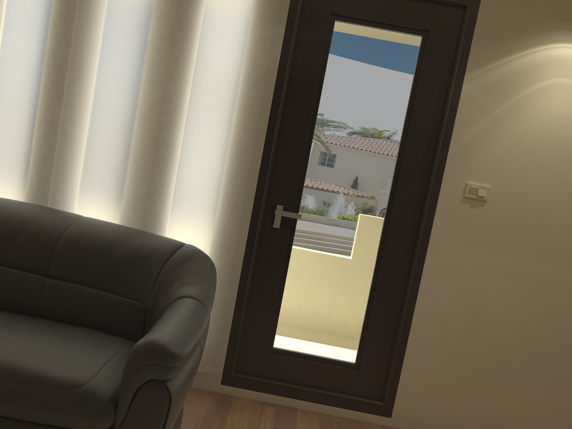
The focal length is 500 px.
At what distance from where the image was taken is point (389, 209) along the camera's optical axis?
2.81 metres

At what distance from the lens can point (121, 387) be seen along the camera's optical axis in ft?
5.96

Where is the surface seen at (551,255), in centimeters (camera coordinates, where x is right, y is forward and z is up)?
(148, 276, -23)

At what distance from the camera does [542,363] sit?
2.81 metres

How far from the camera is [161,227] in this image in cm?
281

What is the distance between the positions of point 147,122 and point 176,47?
441 millimetres

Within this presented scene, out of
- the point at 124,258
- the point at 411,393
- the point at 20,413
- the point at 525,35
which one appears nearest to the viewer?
the point at 20,413

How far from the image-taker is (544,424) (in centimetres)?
284

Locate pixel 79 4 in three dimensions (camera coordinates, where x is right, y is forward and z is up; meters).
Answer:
(-1.13, 2.72, 1.15)

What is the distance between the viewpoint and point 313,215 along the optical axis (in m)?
2.85

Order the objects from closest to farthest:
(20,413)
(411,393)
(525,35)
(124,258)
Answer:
(20,413) → (124,258) → (525,35) → (411,393)

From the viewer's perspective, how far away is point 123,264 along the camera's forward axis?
7.97 ft

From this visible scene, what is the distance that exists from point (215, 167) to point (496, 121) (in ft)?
5.14

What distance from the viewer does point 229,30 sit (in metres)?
2.71

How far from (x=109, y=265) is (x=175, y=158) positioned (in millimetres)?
710

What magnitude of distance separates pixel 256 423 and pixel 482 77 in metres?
2.22

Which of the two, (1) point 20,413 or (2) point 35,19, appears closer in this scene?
(1) point 20,413

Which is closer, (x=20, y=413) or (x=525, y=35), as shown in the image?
(x=20, y=413)

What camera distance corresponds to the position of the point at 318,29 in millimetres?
2730

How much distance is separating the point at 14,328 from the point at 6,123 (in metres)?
1.28

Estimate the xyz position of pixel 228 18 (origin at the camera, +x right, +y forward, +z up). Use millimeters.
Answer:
(-315, 2702, 1071)

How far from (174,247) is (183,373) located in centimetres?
77

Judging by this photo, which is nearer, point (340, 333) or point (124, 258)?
point (124, 258)
